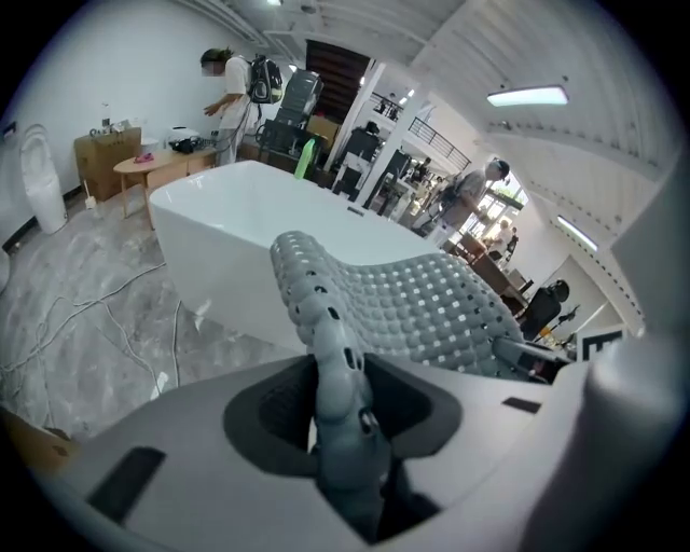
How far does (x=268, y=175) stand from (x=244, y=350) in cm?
90.1

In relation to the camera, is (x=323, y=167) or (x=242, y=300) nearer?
(x=242, y=300)

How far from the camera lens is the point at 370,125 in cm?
236.2

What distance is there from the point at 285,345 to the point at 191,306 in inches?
19.41

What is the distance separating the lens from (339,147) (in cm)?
266.0

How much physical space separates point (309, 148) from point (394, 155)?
9.176 ft

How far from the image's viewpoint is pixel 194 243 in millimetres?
365

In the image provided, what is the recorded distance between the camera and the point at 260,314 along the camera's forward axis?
56.4 cm

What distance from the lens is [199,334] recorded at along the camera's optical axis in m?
0.575

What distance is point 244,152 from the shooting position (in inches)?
97.10

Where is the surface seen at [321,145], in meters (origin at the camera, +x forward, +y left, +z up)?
(2.185, 0.329, 2.093)

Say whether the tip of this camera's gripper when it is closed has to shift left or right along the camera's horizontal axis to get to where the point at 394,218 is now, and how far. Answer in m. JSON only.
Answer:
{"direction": "right", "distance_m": 0.319}

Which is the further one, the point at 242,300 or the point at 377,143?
the point at 377,143

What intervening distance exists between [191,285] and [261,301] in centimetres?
31.6

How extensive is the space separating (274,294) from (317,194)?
0.631 meters

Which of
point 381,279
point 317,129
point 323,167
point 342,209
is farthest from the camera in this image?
point 323,167

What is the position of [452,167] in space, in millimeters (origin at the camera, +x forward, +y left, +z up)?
(6558, -5678, 5593)

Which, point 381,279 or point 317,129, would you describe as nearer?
point 381,279

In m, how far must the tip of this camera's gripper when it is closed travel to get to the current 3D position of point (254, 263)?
0.386

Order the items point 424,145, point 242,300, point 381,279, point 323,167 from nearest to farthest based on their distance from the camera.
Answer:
point 381,279 < point 242,300 < point 323,167 < point 424,145

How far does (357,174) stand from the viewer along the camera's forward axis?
2338mm

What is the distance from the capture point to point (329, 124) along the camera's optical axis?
85.04 inches

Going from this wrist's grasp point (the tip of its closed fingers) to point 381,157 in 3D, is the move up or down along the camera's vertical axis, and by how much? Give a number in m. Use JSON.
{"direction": "up", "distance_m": 2.143}

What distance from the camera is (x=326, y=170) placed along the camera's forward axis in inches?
107.89

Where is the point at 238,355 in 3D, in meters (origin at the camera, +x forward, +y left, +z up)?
(0.608, 0.458, -0.354)

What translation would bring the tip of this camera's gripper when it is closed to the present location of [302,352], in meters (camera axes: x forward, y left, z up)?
(0.641, 0.206, -0.326)

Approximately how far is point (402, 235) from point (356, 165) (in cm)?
197.8
